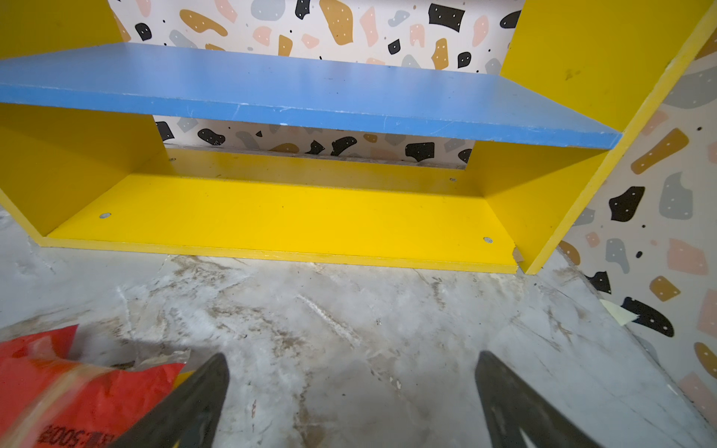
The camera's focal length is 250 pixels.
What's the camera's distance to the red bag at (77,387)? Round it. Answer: Depth: 5 inches.
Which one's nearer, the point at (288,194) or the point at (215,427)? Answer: The point at (215,427) sits closer.
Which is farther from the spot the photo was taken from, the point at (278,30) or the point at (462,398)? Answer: Probably the point at (278,30).
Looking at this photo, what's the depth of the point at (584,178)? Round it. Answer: Maybe 8 inches.
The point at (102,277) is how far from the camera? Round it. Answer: That's 9 inches.
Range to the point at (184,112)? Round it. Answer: Estimated at 7 inches.
